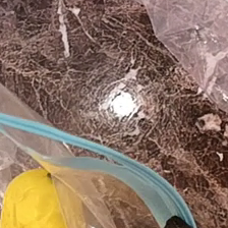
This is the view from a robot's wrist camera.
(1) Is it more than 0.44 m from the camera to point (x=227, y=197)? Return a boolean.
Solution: false
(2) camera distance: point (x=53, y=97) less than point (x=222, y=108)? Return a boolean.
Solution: false
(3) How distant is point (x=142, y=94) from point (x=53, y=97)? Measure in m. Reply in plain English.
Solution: Taking depth into account, point (x=53, y=97) and point (x=142, y=94) are 0.072 m apart.
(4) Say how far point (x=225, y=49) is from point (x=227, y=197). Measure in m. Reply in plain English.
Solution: From point (x=225, y=49) to point (x=227, y=197) it is 0.097 m.
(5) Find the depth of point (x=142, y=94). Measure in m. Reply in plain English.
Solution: The distance from the camera to point (x=142, y=94) comes out to 0.244 m.
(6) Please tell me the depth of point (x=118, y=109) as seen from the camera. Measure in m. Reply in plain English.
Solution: Looking through the camera, point (x=118, y=109) is about 0.248 m away.
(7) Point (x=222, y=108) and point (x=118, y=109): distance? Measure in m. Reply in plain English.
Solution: The direct distance between point (x=222, y=108) and point (x=118, y=109) works out to 0.073 m.
